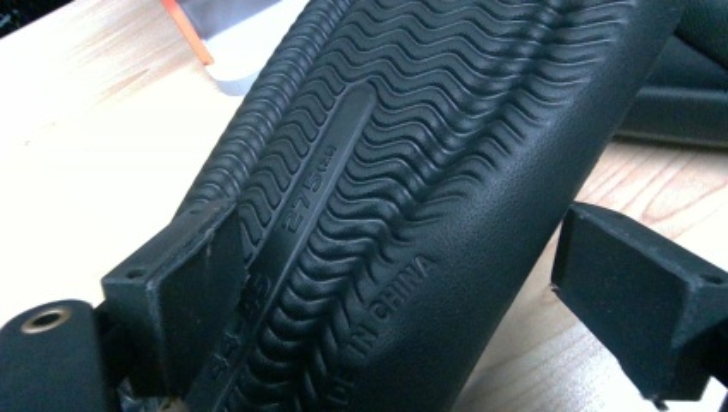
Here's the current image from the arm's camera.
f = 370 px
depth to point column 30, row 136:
0.261 m
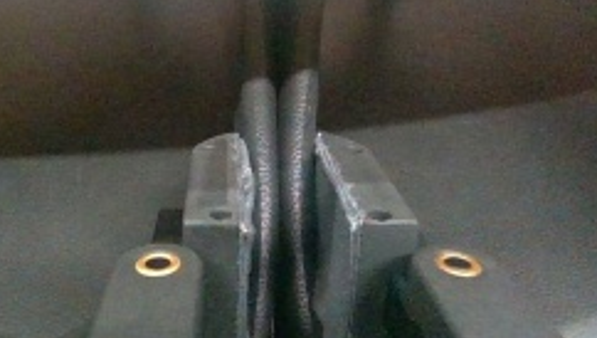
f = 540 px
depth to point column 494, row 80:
0.192 m
